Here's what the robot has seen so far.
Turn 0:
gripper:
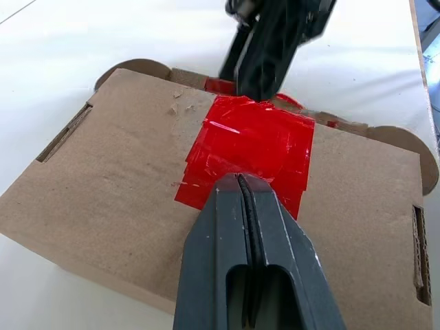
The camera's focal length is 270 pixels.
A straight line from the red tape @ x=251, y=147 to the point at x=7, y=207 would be 93 mm long.
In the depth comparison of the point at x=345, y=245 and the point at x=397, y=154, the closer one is the point at x=345, y=245.
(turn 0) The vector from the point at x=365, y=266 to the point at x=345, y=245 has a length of 9 mm.
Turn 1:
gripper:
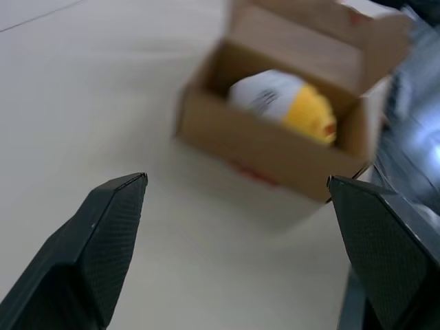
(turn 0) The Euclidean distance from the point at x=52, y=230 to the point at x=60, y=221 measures 4 mm.
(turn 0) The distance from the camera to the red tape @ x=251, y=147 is 110 mm.
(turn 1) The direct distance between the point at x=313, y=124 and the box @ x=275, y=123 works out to 41 mm.
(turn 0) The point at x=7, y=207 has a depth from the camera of 95 mm.
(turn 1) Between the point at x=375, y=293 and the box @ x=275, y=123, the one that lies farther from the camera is the box @ x=275, y=123.
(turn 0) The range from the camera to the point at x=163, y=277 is 85 mm.
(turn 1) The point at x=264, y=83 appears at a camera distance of 230 mm.
